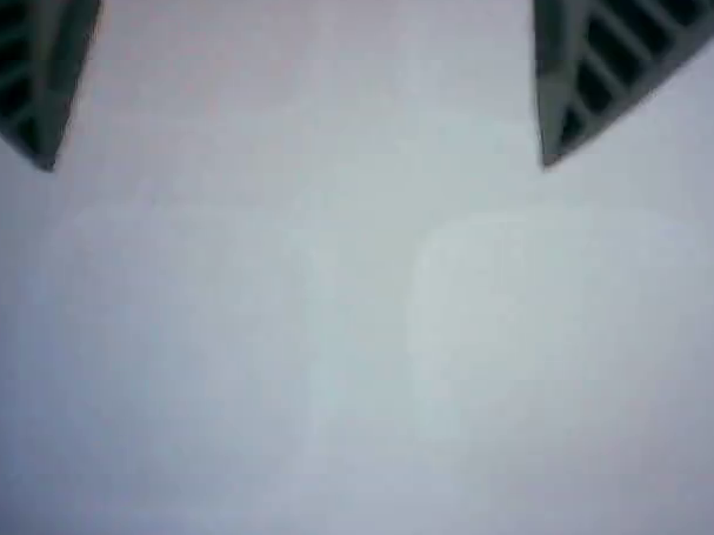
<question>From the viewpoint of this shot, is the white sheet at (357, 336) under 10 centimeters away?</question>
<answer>no</answer>
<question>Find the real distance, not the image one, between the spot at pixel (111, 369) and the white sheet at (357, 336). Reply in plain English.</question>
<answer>Measured point to point, the spot at pixel (111, 369) and the white sheet at (357, 336) are 10.3 centimeters apart.</answer>
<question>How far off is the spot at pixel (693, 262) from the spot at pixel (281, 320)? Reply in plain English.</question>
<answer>The direct distance between the spot at pixel (281, 320) and the spot at pixel (693, 262) works out to 16.2 centimeters.</answer>
